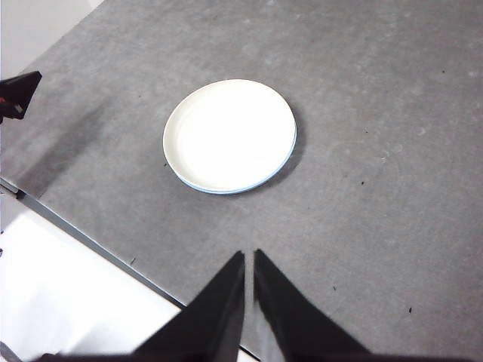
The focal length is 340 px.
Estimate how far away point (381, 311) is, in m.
0.376
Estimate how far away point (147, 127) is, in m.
0.593
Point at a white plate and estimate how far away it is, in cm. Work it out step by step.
Position in the image: (230, 135)
Edge pixels: (170, 166), (288, 107)
Apparent span = sqrt((288 - 170)**2 + (166 - 107)**2) = 132 px
Actual span ~ 19.8 cm
Depth = focal length * actual span / apparent span = 340 * 19.8 / 132 = 51.0 cm
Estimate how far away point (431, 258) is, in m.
0.395
